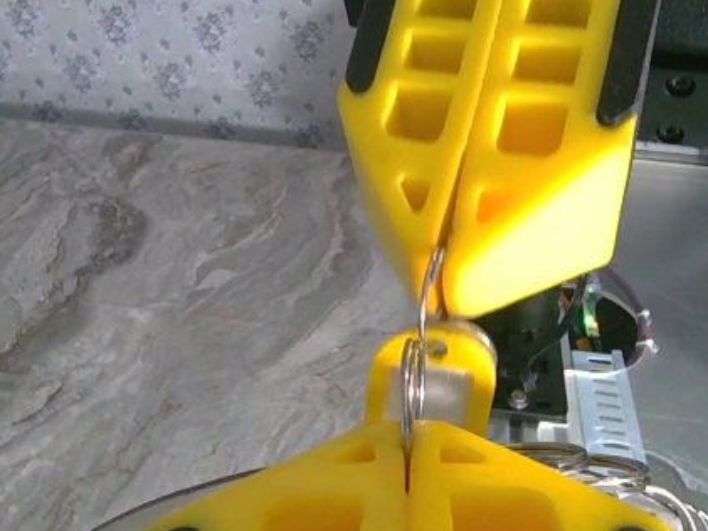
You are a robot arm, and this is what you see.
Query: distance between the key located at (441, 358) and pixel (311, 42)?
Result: 0.693 m.
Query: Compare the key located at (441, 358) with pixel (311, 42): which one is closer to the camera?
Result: The key located at (441, 358).
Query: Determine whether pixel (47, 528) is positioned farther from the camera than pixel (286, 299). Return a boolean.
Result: False
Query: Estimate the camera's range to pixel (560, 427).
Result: 0.450 m.
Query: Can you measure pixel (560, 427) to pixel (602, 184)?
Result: 0.383 m.
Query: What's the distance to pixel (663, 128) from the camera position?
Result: 0.155 m.
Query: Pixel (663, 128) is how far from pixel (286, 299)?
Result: 0.416 m.
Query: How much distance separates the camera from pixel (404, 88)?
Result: 0.110 m.
